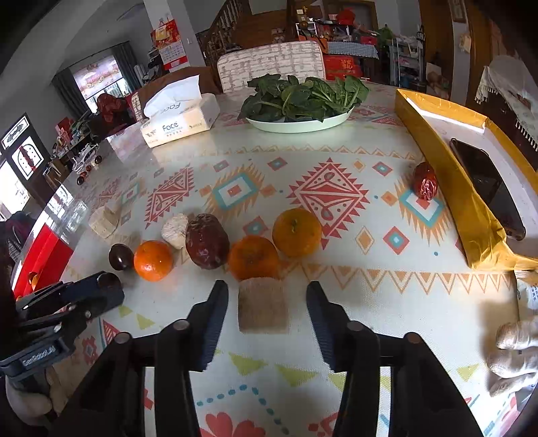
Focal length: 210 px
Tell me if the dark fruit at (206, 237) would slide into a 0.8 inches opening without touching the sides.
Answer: No.
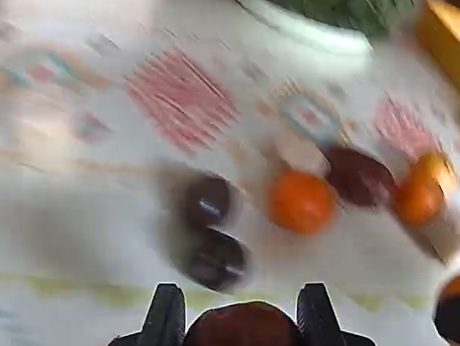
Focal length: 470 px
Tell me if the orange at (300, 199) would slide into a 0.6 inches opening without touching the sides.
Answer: No.
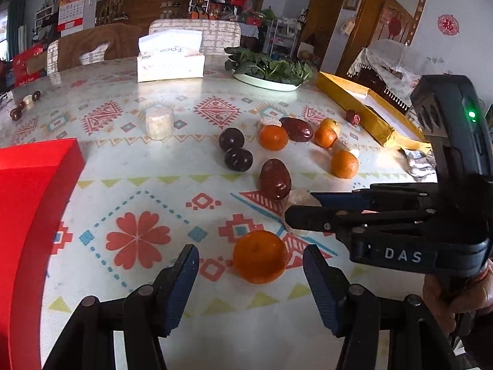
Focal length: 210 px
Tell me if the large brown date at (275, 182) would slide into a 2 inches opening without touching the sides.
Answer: Yes.
